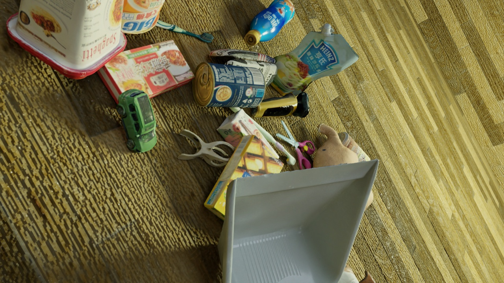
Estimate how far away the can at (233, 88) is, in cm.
63.9
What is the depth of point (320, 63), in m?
0.758
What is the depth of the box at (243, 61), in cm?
73.5
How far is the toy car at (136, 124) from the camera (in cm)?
50.4
